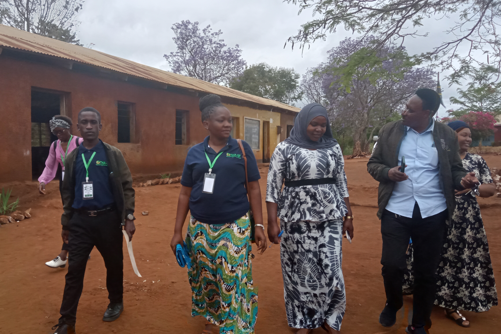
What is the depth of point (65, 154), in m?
5.030
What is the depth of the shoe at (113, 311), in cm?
381.0
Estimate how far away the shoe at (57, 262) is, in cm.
508.0
